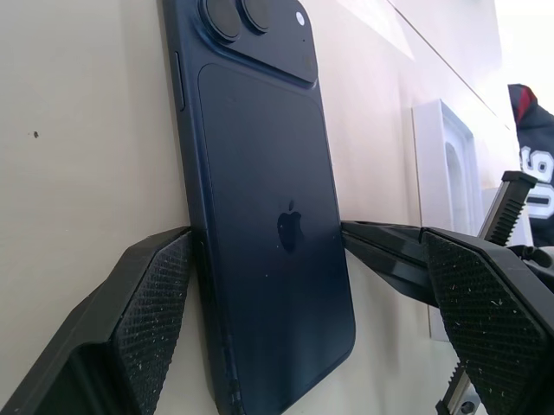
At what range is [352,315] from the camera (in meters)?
0.150

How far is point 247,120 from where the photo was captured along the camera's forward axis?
0.111m

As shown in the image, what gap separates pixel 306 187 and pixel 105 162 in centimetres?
7.3

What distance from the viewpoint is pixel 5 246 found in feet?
0.237

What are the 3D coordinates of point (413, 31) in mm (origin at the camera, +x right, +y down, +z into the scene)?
(115, -151, 287)

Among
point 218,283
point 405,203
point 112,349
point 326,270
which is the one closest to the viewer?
point 112,349

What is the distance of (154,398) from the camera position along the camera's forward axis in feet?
0.231

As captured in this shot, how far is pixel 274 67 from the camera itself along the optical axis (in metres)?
0.126

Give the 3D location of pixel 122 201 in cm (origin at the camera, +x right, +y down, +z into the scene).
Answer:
(-4.1, -0.2, 9.0)

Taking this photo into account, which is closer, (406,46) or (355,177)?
(355,177)

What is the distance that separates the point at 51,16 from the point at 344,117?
136 mm

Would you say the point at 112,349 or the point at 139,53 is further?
the point at 139,53

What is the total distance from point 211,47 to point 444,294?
9.6cm

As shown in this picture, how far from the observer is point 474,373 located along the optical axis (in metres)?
0.074

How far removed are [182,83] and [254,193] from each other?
0.126 feet

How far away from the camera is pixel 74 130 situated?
0.083 meters

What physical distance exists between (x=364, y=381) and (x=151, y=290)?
0.137m

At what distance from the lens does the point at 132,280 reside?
65mm

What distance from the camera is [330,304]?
137 millimetres

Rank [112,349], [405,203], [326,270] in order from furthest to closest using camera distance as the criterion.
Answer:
1. [405,203]
2. [326,270]
3. [112,349]

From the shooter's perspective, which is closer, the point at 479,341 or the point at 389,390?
the point at 479,341

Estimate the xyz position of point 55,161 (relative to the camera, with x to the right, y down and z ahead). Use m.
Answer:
(-0.052, -0.011, 0.080)

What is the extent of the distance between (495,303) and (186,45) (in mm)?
99
